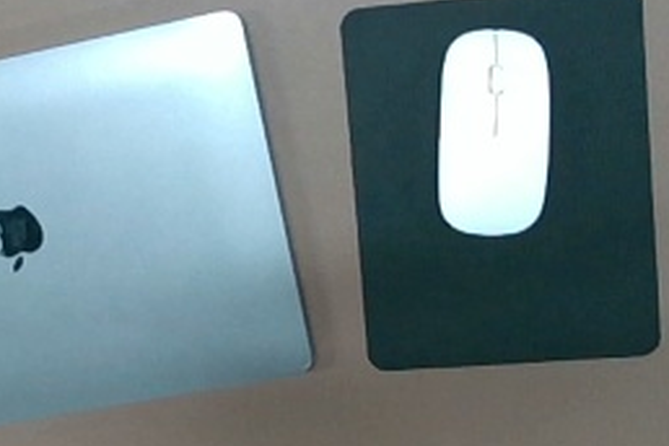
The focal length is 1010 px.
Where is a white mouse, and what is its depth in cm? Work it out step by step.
Location: (496, 71)
Edge pixels: (493, 29), (493, 234)
Apparent span = 234 - 29 = 205 px
Physical span ≈ 11.4 cm
Depth = focal length × physical span / apparent span = 1010 × 11.4 / 205 = 56.2 cm
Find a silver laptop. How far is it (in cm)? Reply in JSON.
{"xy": [35, 234], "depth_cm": 58.1}
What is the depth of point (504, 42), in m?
0.549
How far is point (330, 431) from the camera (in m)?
0.586
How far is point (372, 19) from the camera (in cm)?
56.0
